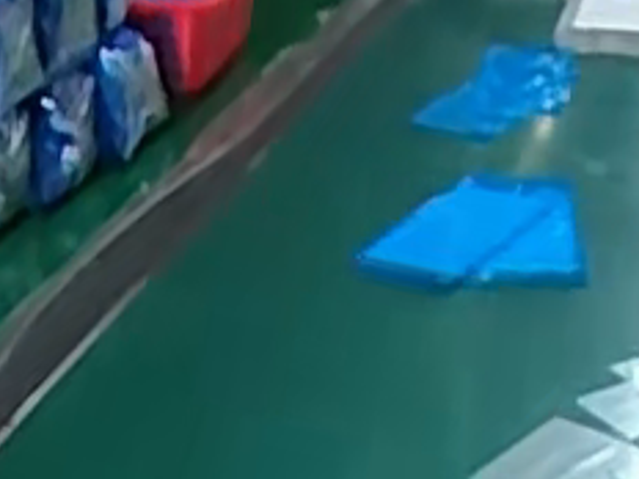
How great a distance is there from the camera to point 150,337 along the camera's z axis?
0.67 metres

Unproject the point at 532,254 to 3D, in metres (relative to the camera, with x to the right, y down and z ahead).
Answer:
(0.094, 0.007, 0.704)

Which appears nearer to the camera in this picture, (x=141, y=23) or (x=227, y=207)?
(x=227, y=207)

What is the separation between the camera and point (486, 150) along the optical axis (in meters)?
0.81

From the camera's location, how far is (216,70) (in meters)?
0.91

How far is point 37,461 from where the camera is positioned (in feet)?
1.81

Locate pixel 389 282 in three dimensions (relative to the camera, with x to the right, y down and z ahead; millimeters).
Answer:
(30, 19, 695)

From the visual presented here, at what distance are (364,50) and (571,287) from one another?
1.328 ft

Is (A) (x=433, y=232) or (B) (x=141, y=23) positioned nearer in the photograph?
(A) (x=433, y=232)

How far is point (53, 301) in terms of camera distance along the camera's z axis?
0.67 metres

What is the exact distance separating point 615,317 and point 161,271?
0.655 ft

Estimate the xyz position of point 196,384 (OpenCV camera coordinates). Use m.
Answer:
(-0.049, 0.058, 0.643)

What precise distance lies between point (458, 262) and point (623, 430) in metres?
0.15

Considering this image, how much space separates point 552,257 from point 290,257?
0.12 metres

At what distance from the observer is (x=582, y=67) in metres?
0.92

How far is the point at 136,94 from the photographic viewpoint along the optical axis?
33.06 inches

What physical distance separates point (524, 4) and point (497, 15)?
2.3cm

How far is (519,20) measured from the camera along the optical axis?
1.25 m

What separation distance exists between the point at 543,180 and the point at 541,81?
0.14 m

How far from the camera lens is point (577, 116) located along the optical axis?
2.785ft
